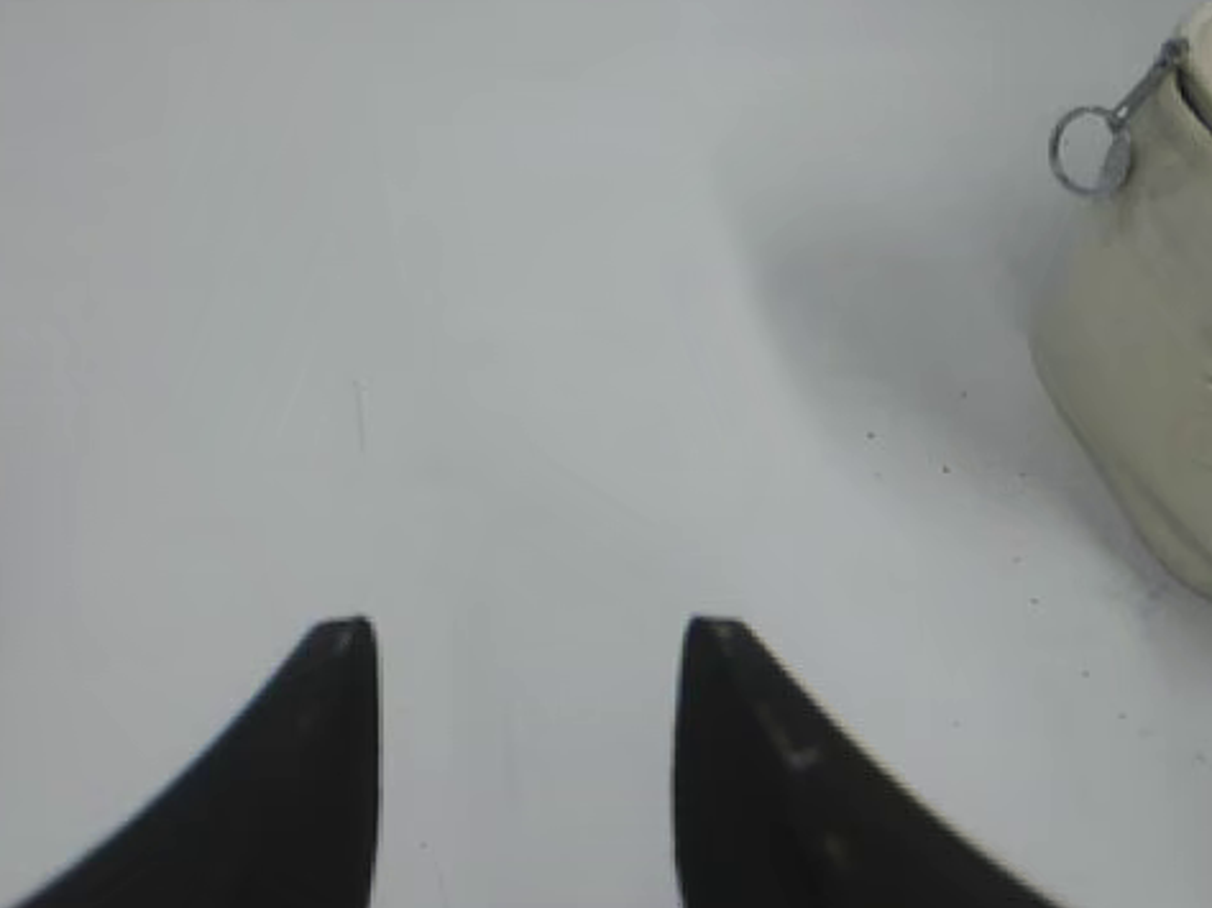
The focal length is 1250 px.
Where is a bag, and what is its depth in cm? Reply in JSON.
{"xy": [1187, 387], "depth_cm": 39.4}
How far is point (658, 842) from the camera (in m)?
0.366
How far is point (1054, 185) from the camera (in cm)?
56.3
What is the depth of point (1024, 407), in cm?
47.4
